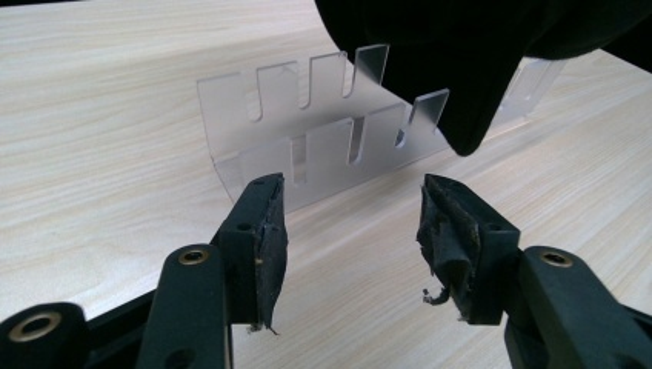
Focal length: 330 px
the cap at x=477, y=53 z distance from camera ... 18.2 cm.
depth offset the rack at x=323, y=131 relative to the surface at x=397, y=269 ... -3.2 cm.
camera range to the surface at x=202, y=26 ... 37.4 cm.
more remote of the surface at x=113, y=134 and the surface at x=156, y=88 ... The surface at x=156, y=88.
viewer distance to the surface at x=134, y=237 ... 19.9 cm.
